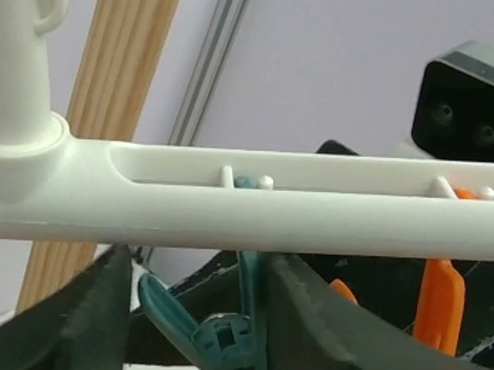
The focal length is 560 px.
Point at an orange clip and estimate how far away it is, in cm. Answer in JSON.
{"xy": [443, 291], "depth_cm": 14.4}
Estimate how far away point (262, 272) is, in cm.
13.0
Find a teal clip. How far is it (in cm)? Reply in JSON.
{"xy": [224, 345], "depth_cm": 13.2}
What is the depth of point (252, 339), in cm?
13.0
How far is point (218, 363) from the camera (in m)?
0.13
